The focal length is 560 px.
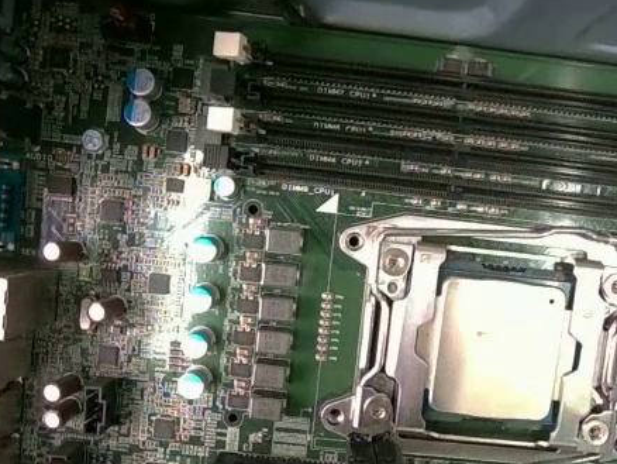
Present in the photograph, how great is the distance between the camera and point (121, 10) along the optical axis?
0.536 ft

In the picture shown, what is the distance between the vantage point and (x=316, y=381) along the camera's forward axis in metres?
0.177

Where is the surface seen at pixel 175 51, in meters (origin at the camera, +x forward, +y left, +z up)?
(0.178, 0.041, 0.055)

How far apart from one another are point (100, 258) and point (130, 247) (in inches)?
0.40

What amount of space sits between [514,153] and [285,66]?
0.248ft

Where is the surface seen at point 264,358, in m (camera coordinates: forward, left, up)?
(0.175, 0.014, -0.040)

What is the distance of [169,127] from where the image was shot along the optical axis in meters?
0.178

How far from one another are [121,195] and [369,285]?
0.082 meters

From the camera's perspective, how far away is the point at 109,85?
17.9 centimetres

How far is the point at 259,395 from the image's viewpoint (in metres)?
0.173

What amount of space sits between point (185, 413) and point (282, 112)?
0.100 m

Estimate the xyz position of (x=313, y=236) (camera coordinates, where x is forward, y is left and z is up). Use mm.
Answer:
(176, -2, -1)

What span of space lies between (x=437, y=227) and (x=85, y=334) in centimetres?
11.7

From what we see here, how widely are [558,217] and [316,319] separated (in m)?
0.083

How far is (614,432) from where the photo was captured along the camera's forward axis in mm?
168

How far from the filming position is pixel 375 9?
0.170m

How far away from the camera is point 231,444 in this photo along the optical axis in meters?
0.178

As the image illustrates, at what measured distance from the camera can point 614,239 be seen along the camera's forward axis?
167mm
